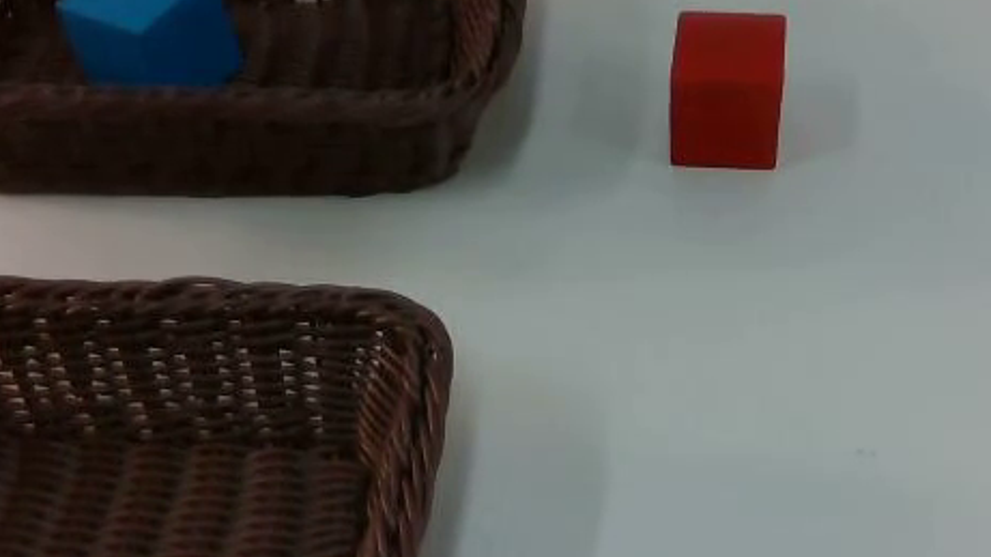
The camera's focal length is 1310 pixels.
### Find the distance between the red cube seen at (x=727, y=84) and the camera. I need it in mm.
562 millimetres

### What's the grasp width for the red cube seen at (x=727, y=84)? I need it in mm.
48 millimetres

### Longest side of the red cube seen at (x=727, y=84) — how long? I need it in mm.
67 millimetres

